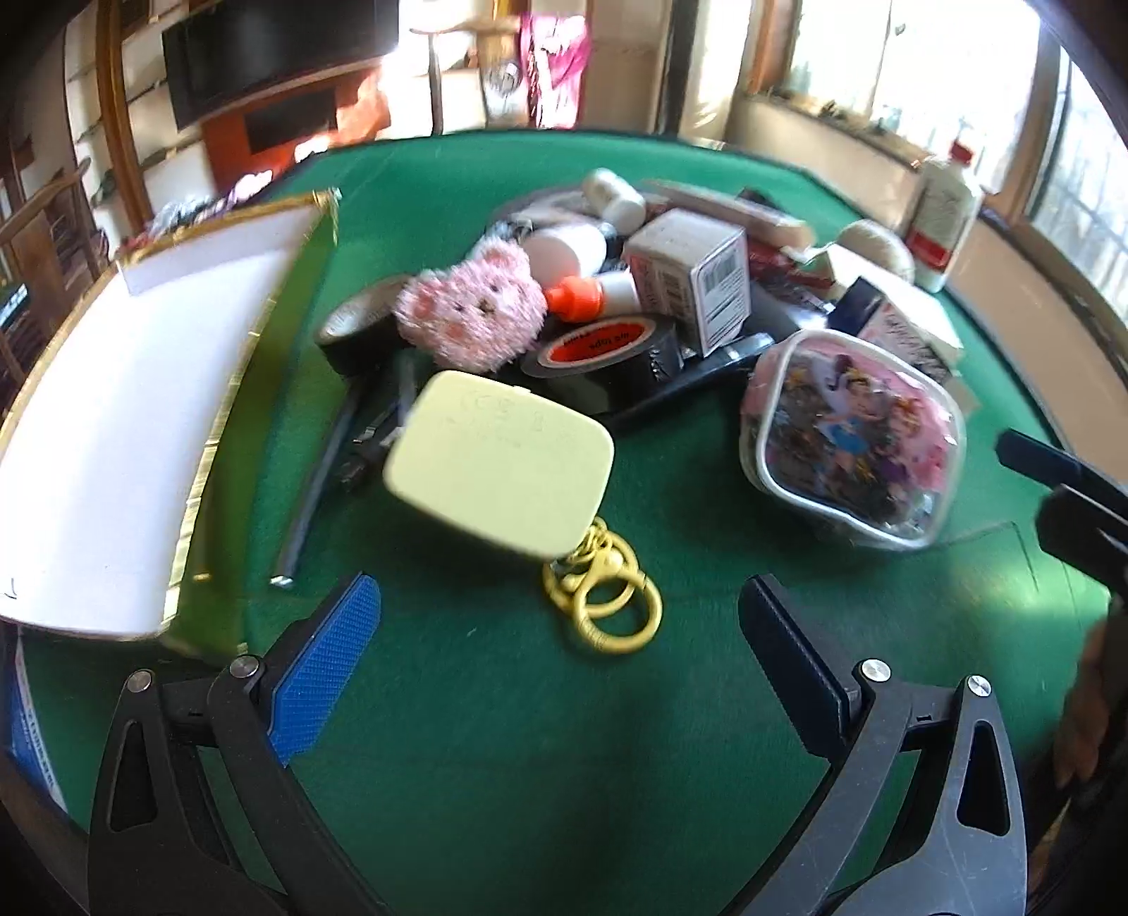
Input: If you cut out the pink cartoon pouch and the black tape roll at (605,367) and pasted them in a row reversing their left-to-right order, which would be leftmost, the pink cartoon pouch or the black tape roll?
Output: The pink cartoon pouch
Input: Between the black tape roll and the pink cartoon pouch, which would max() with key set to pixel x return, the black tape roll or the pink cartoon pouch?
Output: The pink cartoon pouch
